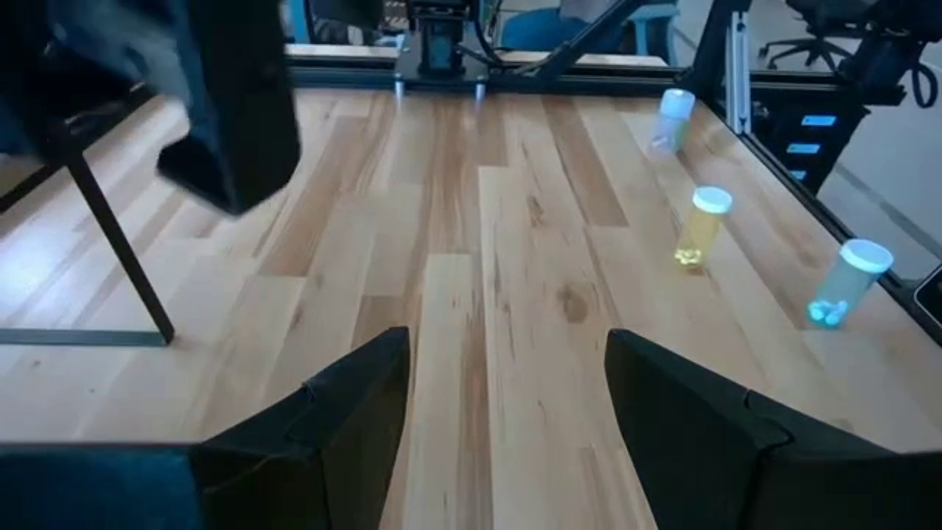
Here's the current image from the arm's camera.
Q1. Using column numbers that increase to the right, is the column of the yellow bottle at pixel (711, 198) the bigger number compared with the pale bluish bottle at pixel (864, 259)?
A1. No.

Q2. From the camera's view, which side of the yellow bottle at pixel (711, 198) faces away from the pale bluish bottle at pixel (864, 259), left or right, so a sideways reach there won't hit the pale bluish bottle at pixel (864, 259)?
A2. Left.

